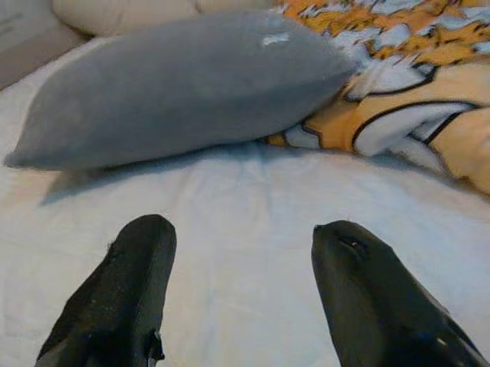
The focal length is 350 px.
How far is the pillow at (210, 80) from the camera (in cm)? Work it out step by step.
Actual span ≈ 36.7 cm
Opposite edges: (27, 116), (341, 55)
Span in pixels = √((341 - 27)² + (116 - 55)²) = 320 px
Distance from the camera = focal length · actual span / span in pixels = 350 · 36.7 / 320 = 40.1 cm
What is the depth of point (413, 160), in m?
0.35
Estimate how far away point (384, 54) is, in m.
0.56
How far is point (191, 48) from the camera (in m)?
0.39
